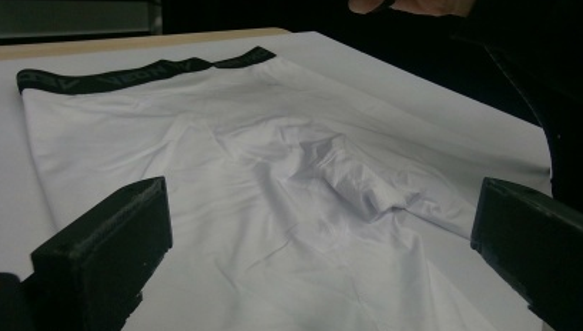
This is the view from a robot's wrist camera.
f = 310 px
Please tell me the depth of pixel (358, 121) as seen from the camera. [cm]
37.6

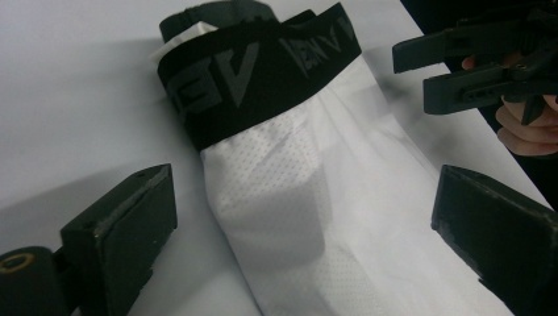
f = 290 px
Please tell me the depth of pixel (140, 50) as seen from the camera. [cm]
13.2

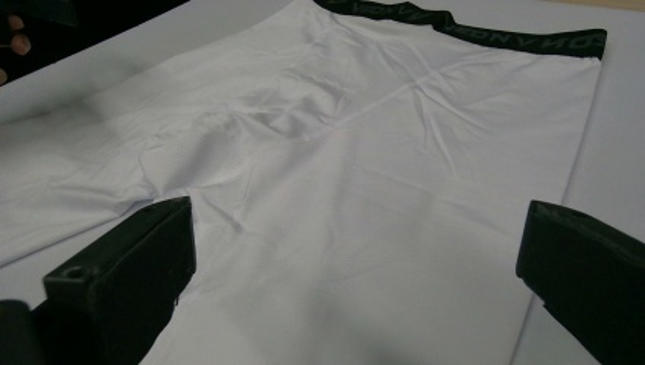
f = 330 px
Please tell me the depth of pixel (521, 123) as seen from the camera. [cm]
21.9

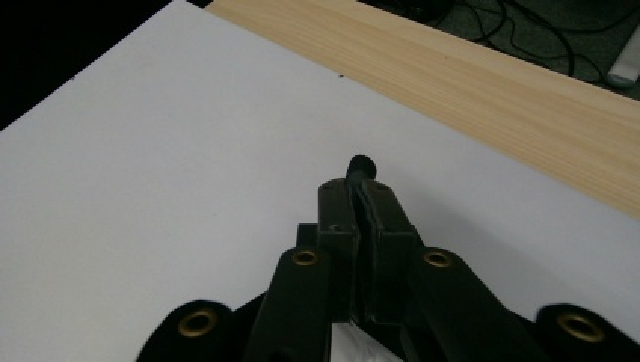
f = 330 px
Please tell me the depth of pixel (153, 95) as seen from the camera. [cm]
25.9

